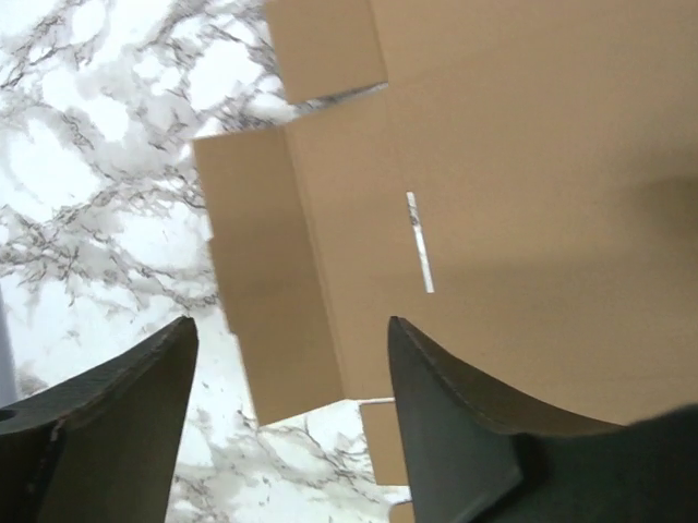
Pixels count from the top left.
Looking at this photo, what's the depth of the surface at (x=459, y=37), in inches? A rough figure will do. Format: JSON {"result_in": 10}
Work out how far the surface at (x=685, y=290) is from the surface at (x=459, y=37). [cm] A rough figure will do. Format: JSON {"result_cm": 17}
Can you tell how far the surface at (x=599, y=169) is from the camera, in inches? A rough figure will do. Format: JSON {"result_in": 10}
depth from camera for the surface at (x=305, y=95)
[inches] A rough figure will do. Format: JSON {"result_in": 11}
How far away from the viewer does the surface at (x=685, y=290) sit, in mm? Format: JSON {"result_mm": 237}
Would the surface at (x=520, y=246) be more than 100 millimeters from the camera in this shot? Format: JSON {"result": true}
